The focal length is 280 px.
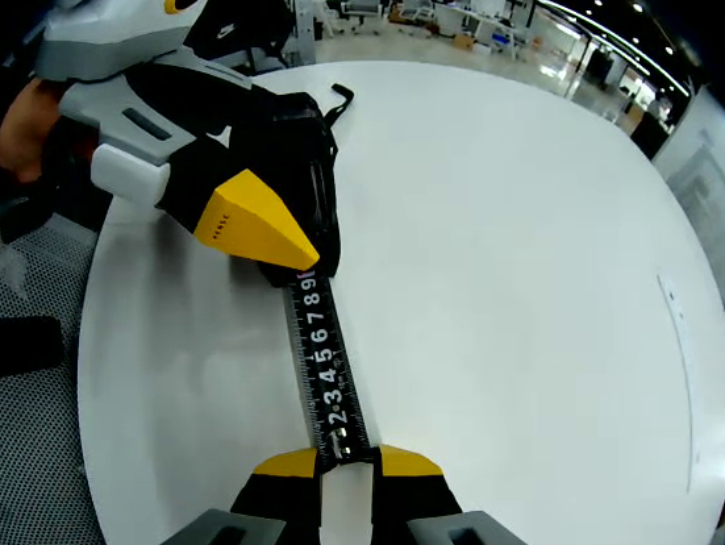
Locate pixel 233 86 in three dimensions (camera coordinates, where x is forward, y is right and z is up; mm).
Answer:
(126, -73, 114)

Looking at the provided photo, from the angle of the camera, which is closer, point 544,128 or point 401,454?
point 401,454

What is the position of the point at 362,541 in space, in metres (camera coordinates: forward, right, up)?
(0.092, 0.002, -0.134)

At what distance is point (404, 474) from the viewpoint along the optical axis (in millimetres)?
71

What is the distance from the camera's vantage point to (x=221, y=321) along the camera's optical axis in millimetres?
146

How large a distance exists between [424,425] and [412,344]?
0.044 m

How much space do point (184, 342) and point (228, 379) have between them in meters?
0.038

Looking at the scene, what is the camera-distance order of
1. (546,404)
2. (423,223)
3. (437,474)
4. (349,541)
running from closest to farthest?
(437,474)
(349,541)
(546,404)
(423,223)

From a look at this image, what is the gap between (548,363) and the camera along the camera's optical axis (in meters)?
0.143

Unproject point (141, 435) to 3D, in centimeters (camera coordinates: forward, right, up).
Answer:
(10.7, -13.4, -9.3)

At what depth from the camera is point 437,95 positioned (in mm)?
286

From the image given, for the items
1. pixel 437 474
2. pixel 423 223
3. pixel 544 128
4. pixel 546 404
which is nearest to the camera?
pixel 437 474

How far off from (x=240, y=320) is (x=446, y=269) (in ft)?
0.417

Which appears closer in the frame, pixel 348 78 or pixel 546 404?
pixel 546 404

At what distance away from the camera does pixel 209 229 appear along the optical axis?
97 millimetres

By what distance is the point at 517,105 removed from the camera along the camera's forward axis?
0.314m

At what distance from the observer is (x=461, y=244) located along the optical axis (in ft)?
0.583

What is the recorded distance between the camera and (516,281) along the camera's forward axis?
16.8cm

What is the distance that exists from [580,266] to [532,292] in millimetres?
73

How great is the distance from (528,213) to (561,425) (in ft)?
0.532

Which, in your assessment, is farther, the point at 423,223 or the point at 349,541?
the point at 423,223

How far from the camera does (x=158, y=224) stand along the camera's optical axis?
184mm

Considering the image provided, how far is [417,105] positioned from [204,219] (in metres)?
0.265
